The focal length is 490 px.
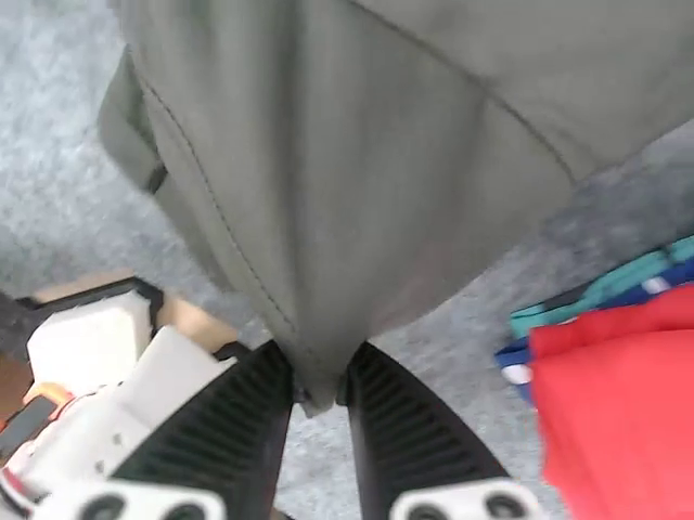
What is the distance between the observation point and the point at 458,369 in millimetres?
230

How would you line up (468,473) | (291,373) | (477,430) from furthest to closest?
(477,430) → (291,373) → (468,473)

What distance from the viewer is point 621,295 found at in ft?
0.620

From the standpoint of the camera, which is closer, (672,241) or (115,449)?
(115,449)

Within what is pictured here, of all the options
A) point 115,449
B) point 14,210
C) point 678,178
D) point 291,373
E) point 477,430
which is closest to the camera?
point 291,373

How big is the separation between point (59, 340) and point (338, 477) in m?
0.159

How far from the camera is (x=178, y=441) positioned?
87 millimetres

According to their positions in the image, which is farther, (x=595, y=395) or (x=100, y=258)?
(x=100, y=258)

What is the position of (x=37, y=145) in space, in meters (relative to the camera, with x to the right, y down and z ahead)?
(-0.127, -0.046, 0.194)

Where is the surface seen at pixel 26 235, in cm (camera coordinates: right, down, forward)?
(-14.6, -1.1, 21.5)

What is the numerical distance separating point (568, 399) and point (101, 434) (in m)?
0.147

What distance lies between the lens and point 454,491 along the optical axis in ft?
0.246

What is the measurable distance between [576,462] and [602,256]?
3.12 inches

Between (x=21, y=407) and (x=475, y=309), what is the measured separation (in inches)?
8.91

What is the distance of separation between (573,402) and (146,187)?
17.5 centimetres

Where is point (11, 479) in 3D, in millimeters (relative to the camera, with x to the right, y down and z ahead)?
(-94, 59, 131)

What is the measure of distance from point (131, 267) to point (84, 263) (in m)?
0.022

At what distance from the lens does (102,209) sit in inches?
8.10

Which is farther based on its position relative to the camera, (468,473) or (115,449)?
(115,449)

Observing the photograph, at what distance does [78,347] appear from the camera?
0.726 feet

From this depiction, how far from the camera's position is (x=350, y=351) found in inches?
4.93

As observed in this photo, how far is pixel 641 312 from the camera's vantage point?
0.543 ft

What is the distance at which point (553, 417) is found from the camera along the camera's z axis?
166 mm
